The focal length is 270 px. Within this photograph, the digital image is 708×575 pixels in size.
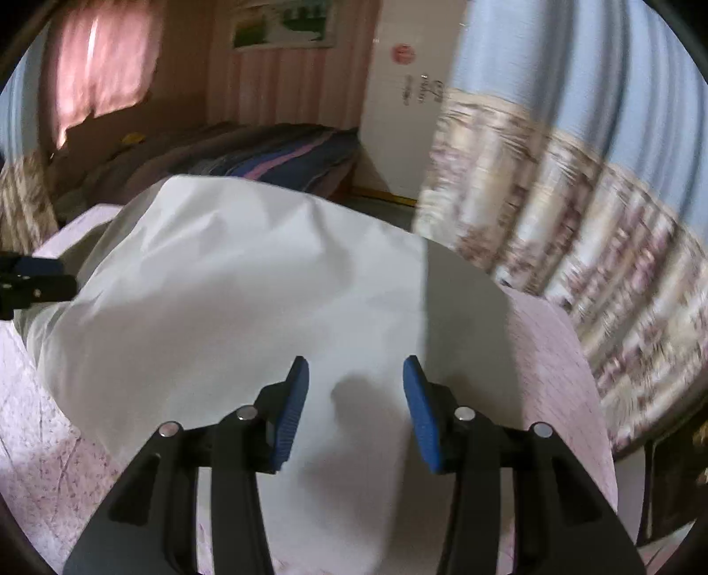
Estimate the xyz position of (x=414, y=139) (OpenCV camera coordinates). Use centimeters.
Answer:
(51.9, -130.7, 205.7)

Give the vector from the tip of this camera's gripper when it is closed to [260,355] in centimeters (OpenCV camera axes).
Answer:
(-6.4, 0.7, 4.2)

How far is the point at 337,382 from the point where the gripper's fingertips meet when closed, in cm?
3.7

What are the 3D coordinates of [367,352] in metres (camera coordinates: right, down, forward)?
(0.009, 0.040, 0.175)

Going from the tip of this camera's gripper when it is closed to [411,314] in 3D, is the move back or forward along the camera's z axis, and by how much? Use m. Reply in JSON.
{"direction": "forward", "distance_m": 0.073}

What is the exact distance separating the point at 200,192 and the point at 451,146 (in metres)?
0.339

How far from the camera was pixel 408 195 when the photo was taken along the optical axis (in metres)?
2.387

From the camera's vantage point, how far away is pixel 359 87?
2301 mm

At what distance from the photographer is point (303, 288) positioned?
8.54 inches

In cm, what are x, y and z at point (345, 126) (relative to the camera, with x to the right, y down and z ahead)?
(-10.0, -181.9, 262.3)

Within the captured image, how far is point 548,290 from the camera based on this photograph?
1.216 ft

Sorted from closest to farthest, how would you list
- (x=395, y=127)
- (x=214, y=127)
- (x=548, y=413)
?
(x=548, y=413) → (x=395, y=127) → (x=214, y=127)

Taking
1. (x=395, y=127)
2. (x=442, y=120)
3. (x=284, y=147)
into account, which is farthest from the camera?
(x=395, y=127)

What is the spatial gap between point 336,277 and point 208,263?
11.9 cm

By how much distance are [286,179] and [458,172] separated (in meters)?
0.993

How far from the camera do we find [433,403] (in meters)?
0.082

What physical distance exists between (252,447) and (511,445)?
7.6 cm

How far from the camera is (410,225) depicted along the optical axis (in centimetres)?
214.9

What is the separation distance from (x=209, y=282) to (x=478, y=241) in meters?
0.315

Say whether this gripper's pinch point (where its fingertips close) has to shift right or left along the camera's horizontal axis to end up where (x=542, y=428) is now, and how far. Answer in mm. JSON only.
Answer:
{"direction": "right", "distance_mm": 56}

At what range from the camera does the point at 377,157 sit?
87.83 inches

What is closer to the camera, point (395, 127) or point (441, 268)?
point (441, 268)

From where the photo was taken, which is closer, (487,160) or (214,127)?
(487,160)

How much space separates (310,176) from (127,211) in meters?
1.040

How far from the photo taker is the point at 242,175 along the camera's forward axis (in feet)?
3.691

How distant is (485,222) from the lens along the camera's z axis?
31.0 cm

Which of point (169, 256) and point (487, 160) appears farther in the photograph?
point (487, 160)
